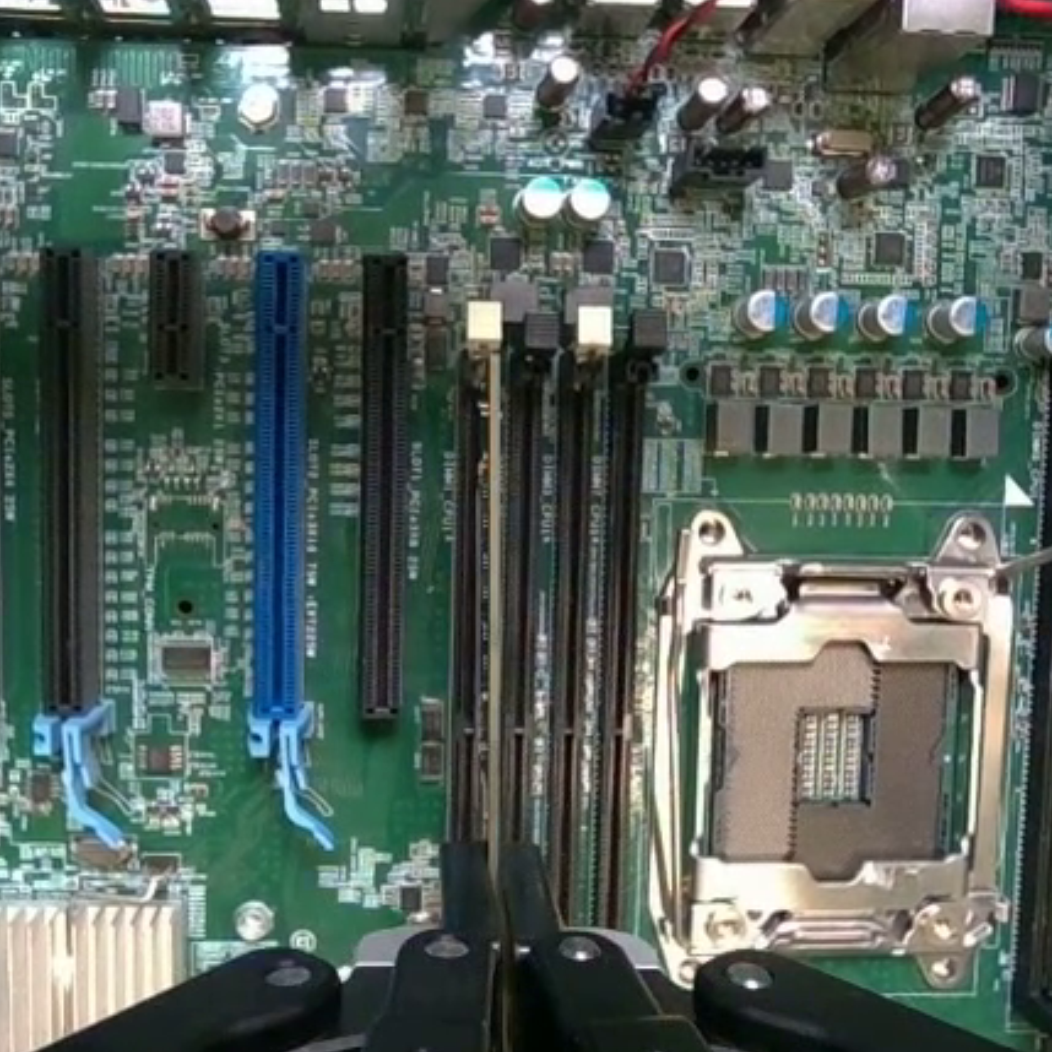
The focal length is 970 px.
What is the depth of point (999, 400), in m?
0.20
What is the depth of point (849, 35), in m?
0.18
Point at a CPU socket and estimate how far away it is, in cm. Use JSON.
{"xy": [832, 695], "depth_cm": 20.2}
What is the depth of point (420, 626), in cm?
20.0
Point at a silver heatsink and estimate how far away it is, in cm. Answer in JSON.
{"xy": [42, 969], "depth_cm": 19.3}
